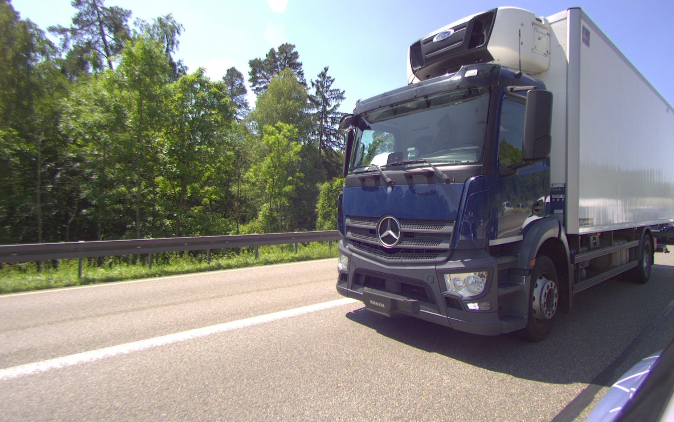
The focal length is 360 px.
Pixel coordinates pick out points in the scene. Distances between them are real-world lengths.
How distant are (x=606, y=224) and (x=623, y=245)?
1479mm

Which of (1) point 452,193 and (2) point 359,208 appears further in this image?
(2) point 359,208

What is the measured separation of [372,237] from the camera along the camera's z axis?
4490 millimetres

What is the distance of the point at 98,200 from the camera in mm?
17296

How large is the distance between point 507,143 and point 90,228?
27.6m

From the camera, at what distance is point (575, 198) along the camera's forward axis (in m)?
4.58

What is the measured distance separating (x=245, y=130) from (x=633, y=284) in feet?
104

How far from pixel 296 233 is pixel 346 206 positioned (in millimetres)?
5460

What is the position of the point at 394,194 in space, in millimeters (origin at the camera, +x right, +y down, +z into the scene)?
(679, -186, 4240)

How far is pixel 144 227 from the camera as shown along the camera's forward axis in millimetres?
19068

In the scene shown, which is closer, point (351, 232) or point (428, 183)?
point (428, 183)

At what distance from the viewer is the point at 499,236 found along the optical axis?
3320 mm

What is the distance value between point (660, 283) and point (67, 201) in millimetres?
28663

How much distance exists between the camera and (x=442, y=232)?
12.5 ft

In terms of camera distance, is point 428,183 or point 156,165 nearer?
point 428,183

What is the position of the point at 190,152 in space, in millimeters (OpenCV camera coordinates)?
(-7215, -2776, 17743)

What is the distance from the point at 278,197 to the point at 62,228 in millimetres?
12977

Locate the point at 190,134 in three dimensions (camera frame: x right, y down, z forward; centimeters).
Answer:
(-738, -372, 1812)

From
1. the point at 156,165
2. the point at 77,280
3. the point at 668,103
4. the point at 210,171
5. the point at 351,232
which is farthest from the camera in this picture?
the point at 210,171

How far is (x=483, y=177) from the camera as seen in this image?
11.6ft

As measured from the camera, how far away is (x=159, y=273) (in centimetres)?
776

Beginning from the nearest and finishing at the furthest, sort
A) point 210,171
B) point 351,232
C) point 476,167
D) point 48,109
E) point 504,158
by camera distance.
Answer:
1. point 476,167
2. point 504,158
3. point 351,232
4. point 210,171
5. point 48,109

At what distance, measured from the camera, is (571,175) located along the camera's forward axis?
452cm
